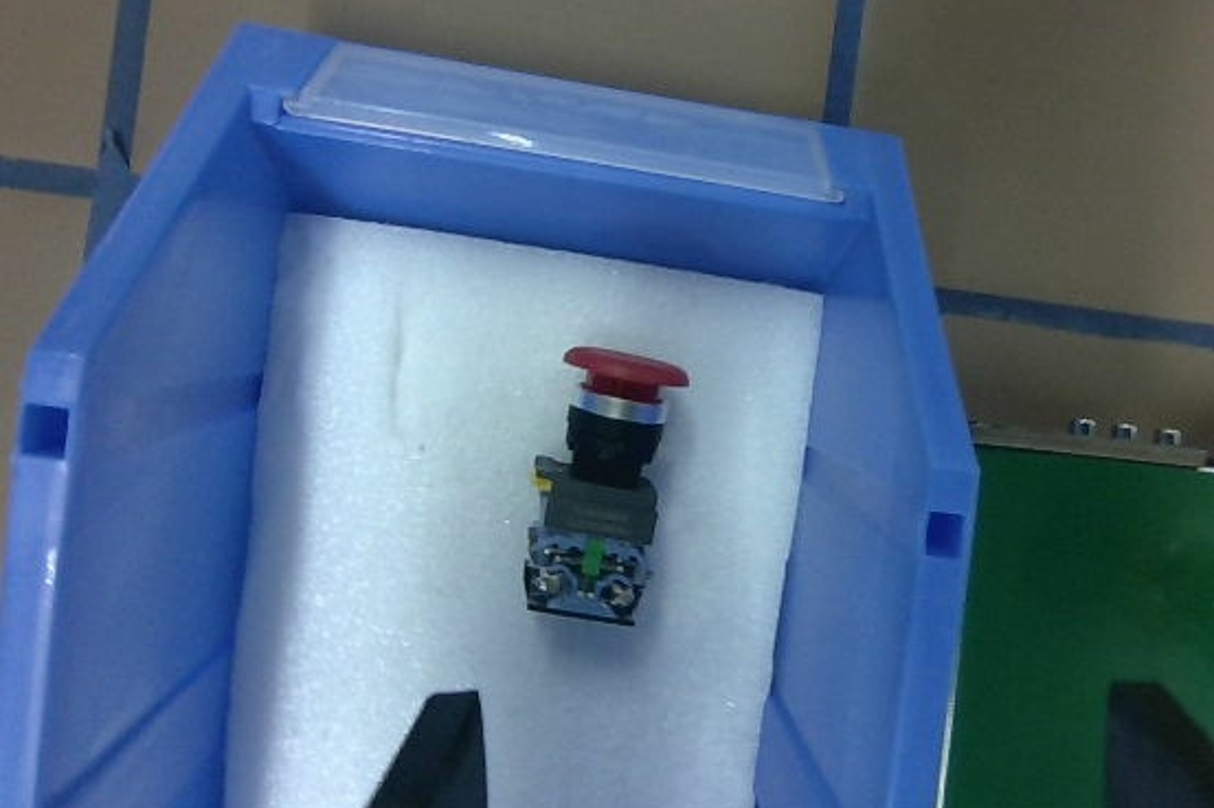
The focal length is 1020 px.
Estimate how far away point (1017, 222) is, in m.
0.378
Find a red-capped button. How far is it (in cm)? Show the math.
Location: (622, 376)
Edge pixels: (574, 365), (675, 386)
Size in pixels = sqrt((675 - 574)^2 + (386 - 365)^2) = 103 px
True size ≈ 3.0 cm
Depth = focal length * true size / size in pixels = 1020 * 3.0 / 103 = 29.7 cm
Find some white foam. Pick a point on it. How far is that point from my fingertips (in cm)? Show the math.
Where the fingertips would meet: pixel (787, 713), depth ≈ 16.0 cm
White foam: pixel (418, 383), depth ≈ 32.0 cm
Forward = object depth - fingertip depth = 32.0 - 16.0 = 16.0 cm
Right of the fingertips ≈ -10.4 cm
Down from the fingertips ≈ -4.7 cm
Straight-line distance = sqrt(forward^2 + right^2 + down^2) = sqrt(16.0^2 + (-10.4)^2 + (-4.7)^2) = 19.7 cm
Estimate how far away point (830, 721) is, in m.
0.278
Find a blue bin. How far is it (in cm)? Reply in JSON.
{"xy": [135, 453], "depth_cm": 23.8}
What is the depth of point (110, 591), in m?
0.235
